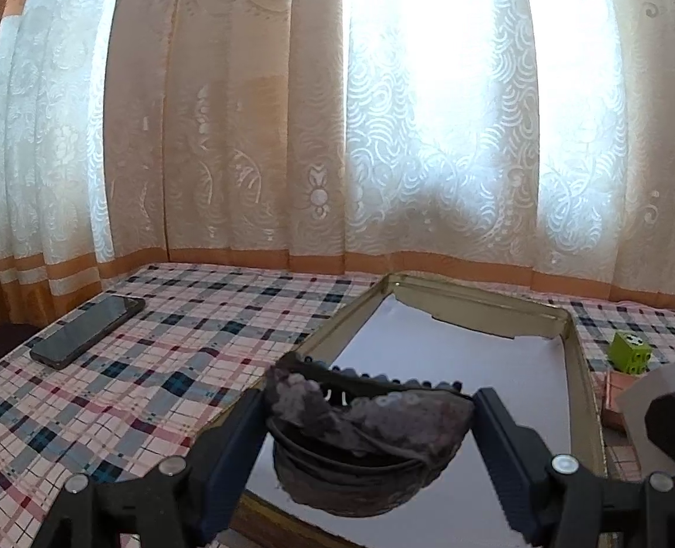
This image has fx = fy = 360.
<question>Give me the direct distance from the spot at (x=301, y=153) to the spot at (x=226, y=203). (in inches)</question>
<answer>It's about 5.8 in.</answer>
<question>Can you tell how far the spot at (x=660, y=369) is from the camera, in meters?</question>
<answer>About 0.082 m from the camera.</answer>
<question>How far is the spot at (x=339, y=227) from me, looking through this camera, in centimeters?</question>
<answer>I'd estimate 50.4 cm.</answer>
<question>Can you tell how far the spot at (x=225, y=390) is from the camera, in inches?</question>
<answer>10.5 in.</answer>
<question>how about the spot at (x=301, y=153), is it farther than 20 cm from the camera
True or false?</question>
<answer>True.</answer>
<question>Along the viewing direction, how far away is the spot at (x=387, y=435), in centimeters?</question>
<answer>It's roughly 9.3 cm from the lens.</answer>
